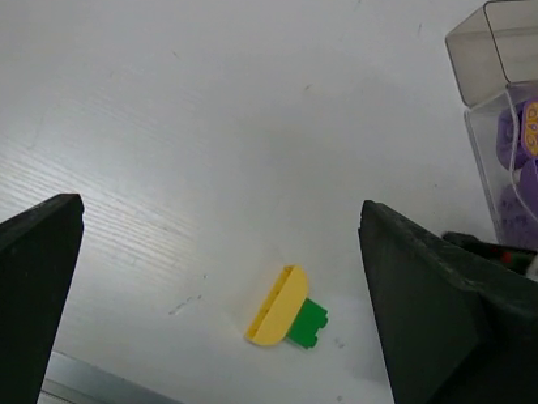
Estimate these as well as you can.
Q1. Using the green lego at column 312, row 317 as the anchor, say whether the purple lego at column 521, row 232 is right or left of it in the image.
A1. Right.

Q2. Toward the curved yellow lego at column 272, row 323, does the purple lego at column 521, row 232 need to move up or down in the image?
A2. Down.

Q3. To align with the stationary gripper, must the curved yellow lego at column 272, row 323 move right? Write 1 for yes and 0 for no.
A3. 0

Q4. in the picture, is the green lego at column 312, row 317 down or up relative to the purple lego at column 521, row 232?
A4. Down.

